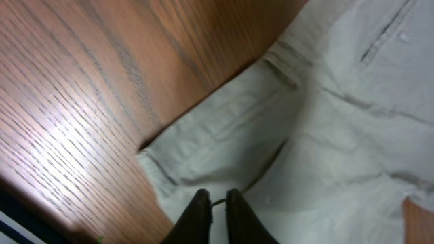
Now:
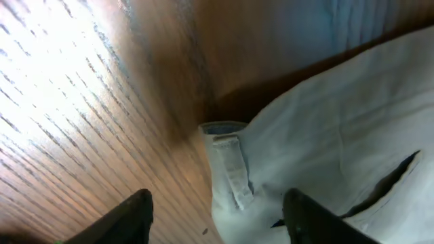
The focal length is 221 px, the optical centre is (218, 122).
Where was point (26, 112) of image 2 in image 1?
[87, 158]
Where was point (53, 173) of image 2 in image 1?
[97, 189]
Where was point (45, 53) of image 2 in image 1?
[95, 131]
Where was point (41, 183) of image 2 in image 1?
[91, 195]
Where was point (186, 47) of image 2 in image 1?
[151, 117]
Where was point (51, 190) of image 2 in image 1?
[96, 199]
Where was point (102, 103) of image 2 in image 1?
[118, 148]
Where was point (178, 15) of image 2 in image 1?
[144, 106]
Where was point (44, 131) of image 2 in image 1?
[94, 166]
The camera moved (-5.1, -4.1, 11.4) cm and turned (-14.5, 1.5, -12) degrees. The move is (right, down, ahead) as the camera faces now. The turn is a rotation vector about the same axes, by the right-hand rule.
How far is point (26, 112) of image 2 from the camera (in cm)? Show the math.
Match in image 1: (87, 158)
Lens distortion: small
With the camera's turn undone = (87, 158) rotated by (14.5, -1.5, 12) degrees = (79, 73)
Disparity in x = 79 − 26 = 53 px
Pixels from centre = 79 − 218 = -139 px
Depth = (focal length × move right − pixels from centre × move ahead) / disparity = (221 × (-5.1) − (-139) × 11.4) / 53 = (-1127.1 − (-1584.6)) / 53 = 457.5 / 53 = 8.6 cm
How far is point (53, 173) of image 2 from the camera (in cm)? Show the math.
Match in image 1: (97, 189)
Lens distortion: small
With the camera's turn undone = (97, 189) rotated by (14.5, -1.5, 12) degrees = (88, 106)
Disparity in y = 106 − 173 = -67 px
Pixels from centre = 106 − 122 = -16 px
Depth = (focal length × move down − pixels from centre × move ahead) / disparity = (221 × (-4.1) − (-16) × 11.4) / (-67) = (-906.1 − (-182.4)) / (-67) = -723.7 / (-67) = 10.8 cm
